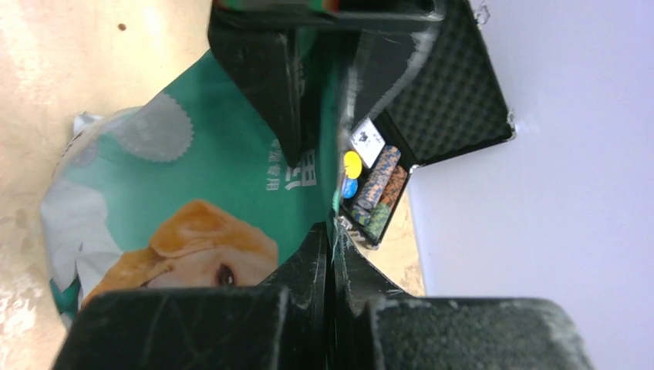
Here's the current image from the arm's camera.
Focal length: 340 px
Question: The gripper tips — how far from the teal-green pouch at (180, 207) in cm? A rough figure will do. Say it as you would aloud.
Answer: Eight centimetres.

